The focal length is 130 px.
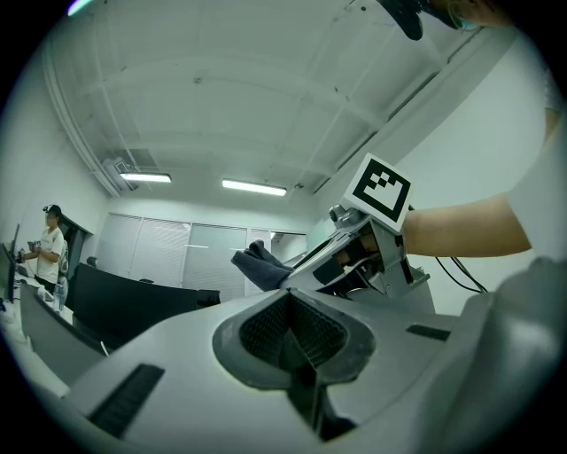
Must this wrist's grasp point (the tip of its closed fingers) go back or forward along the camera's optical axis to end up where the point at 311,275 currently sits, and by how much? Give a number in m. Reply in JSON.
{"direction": "forward", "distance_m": 0.027}

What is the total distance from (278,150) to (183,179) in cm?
238.2

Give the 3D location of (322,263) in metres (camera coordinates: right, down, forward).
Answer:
(0.038, 0.042, 0.134)

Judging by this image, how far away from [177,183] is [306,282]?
3752 mm

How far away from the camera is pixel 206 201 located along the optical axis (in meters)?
2.726

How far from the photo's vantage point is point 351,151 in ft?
8.194

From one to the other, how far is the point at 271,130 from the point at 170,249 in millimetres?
2938

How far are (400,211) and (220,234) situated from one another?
288.0cm

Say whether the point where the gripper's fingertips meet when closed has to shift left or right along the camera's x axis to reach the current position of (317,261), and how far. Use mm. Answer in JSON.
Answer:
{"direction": "right", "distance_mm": 24}

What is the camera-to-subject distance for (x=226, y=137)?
2183 mm

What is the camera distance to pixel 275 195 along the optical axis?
11.224ft

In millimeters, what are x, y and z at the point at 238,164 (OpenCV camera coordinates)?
(-1082, -1342, 2775)

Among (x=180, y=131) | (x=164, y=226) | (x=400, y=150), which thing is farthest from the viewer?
(x=164, y=226)

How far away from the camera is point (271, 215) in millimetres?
3147

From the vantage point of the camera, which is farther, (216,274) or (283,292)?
(216,274)

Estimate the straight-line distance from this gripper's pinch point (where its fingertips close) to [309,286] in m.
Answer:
0.035

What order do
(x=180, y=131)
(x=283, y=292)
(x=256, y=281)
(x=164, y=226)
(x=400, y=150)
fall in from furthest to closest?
(x=164, y=226), (x=180, y=131), (x=400, y=150), (x=256, y=281), (x=283, y=292)

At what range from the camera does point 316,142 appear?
2385 millimetres

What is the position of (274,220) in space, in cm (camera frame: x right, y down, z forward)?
(-29.7, -8.6, 311.7)

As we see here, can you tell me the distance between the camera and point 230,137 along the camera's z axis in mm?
2204

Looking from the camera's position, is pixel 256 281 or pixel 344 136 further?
pixel 344 136

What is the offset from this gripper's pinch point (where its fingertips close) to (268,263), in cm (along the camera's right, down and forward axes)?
(-3.0, -0.5, 4.8)

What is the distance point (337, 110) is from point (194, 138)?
2.585 m

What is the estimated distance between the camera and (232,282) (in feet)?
7.473

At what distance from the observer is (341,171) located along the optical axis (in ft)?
9.317

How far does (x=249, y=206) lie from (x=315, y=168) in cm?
172.8

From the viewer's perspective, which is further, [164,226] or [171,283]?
[164,226]
